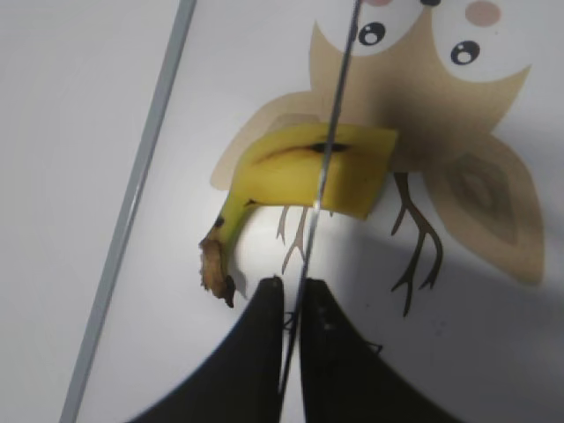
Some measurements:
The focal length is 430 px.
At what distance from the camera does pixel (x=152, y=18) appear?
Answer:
214 millimetres
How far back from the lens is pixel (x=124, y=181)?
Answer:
214 millimetres
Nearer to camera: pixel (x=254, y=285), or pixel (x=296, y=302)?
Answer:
Pixel (x=296, y=302)
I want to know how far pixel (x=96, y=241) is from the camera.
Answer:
217 millimetres
